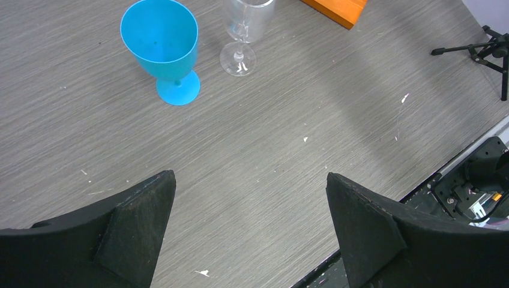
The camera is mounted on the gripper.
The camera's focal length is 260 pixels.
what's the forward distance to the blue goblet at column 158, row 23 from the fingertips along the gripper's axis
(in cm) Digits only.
25.2
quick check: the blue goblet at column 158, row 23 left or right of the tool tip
left
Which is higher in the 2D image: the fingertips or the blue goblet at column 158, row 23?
the blue goblet at column 158, row 23
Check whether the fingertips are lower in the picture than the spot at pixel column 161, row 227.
no
